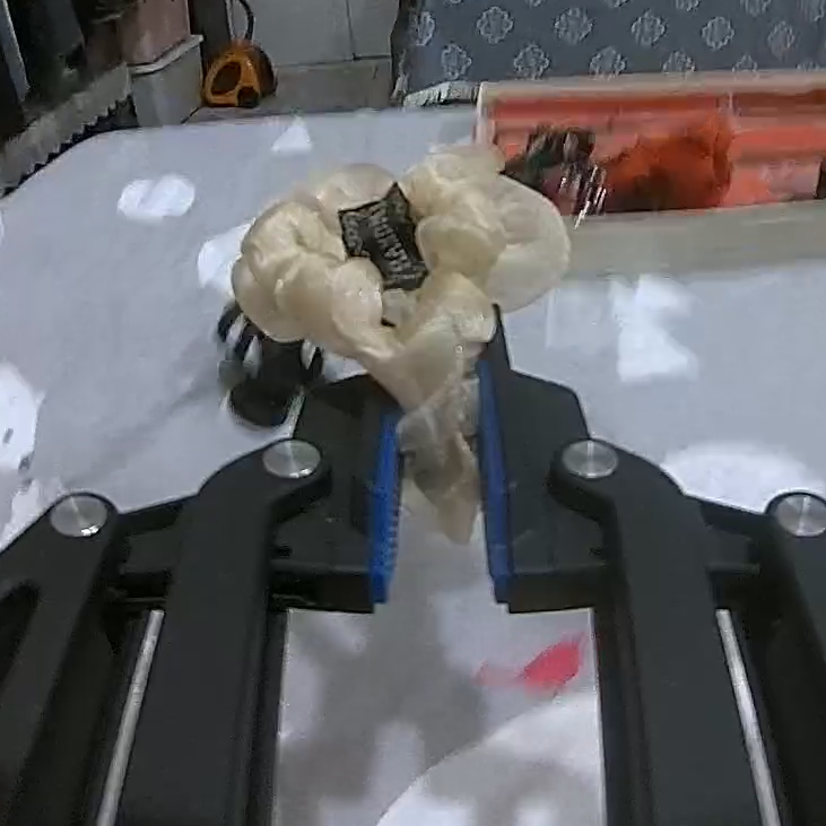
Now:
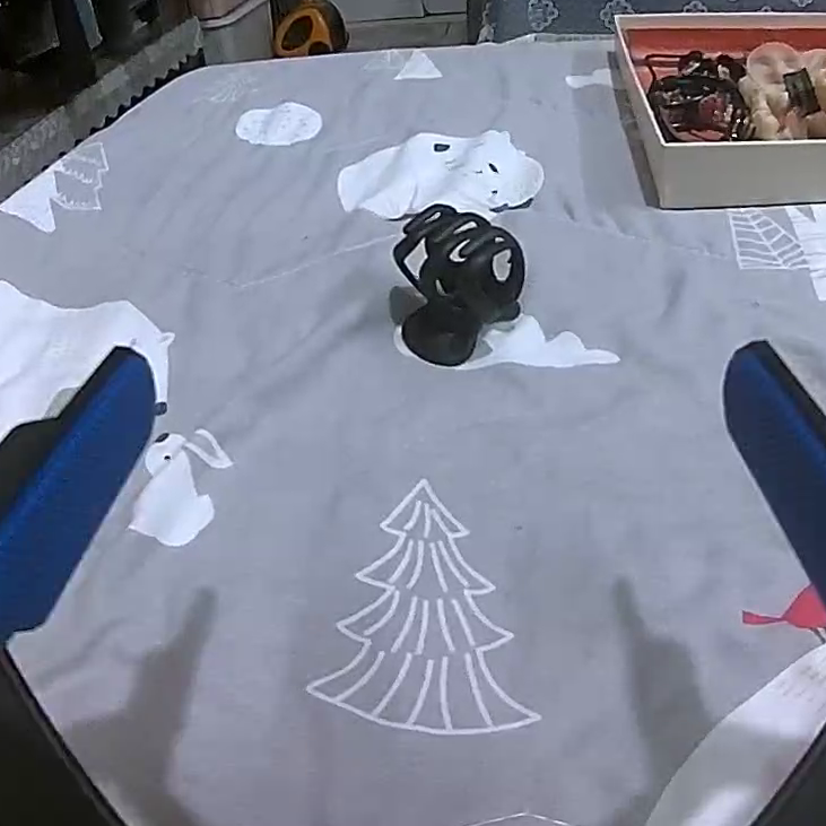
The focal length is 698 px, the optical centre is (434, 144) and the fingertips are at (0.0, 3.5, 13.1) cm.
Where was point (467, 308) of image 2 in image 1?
[286, 378]
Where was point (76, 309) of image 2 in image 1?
out of view
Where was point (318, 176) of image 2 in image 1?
[186, 248]
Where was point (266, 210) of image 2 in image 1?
[138, 279]
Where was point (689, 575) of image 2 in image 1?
[445, 626]
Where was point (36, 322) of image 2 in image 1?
out of view
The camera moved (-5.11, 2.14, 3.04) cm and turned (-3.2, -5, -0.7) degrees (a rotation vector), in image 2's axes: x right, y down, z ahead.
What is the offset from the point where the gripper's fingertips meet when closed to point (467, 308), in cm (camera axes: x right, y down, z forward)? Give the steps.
Match in image 1: (286, 378)
Lens distortion: too large to triangulate
Estimated depth ≈ 24.4 cm
Right of the camera = (x - centre x) × depth / focal length = (467 - 434) × 24.4 / 698 = 1.2 cm
Down from the camera = (y - centre y) × depth / focal length = (308 - 144) × 24.4 / 698 = 5.7 cm
From the fingertips = (right, down, depth) - fingertips = (1.2, 5.7, 24.4) - (0.0, 3.5, 13.1) = (1.2, 2.2, 11.3) cm
If I closed now, would that point be between the fingertips? no
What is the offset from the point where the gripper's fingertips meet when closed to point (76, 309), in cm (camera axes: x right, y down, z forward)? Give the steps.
Match in image 1: out of view, so can't triangulate
Estimated depth ≈ 28.2 cm
Right of the camera ≈ -16.3 cm
Down from the camera ≈ 7.5 cm
From the fingertips = (right, down, depth) - fingertips = (-16.3, 7.5, 28.2) - (0.0, 3.5, 13.1) = (-16.3, 4.0, 15.1) cm
If I closed now, would that point be between the fingertips? no
